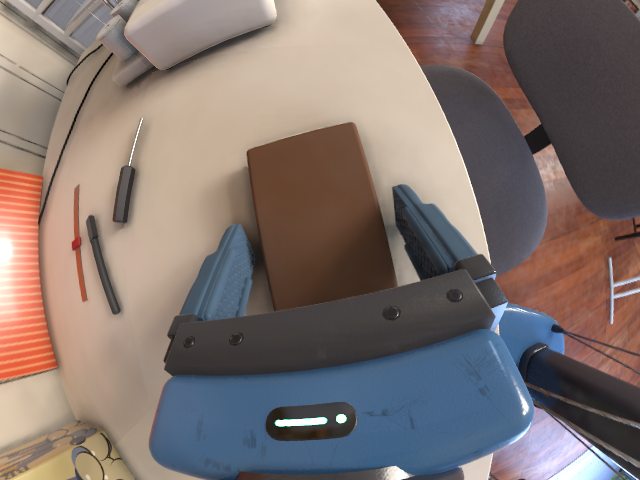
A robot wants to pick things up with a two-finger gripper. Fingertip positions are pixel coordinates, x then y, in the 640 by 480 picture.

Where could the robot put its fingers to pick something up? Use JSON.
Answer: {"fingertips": [[114, 186], [146, 188]]}

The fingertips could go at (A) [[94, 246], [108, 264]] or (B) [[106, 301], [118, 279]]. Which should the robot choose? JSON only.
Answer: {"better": "B", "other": "finger_hits_object"}

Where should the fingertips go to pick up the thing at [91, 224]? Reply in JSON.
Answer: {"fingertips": [[94, 264], [108, 244]]}

